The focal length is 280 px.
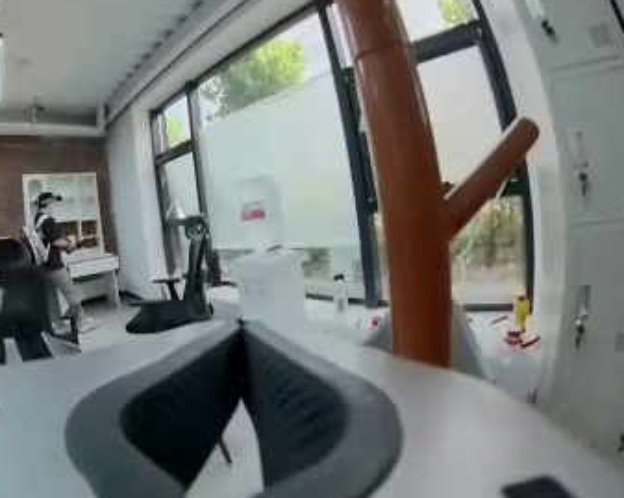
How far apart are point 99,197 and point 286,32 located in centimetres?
339.3

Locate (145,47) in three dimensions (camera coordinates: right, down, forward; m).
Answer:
(-1.601, -1.968, 1.956)

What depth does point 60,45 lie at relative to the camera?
141.7 cm

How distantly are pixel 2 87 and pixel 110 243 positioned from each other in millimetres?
2542

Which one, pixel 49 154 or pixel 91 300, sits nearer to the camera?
pixel 49 154

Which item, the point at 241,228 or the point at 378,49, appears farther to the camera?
the point at 241,228

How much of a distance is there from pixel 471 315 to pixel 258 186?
4.546 feet

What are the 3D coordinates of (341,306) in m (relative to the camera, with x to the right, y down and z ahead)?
(0.187, 0.359, 1.812)

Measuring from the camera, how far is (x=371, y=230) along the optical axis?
70.59 inches

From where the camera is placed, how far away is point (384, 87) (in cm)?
12.0

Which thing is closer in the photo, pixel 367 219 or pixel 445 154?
pixel 445 154

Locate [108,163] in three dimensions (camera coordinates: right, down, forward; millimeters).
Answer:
(-2978, -1157, 3269)

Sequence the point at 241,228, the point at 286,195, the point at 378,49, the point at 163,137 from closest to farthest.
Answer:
the point at 378,49 < the point at 286,195 < the point at 241,228 < the point at 163,137

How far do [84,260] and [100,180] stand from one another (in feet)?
4.07

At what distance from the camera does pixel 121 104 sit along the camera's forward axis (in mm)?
2646

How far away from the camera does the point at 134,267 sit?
332.7 centimetres

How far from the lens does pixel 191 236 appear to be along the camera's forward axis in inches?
69.92

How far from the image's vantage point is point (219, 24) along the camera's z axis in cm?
168.4

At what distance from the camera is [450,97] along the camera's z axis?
137.9 cm

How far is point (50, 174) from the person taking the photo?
2565 millimetres

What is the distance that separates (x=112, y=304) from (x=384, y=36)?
4.32 meters

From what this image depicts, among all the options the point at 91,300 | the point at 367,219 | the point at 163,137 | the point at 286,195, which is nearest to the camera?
the point at 367,219

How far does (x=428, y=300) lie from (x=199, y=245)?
6.078 feet
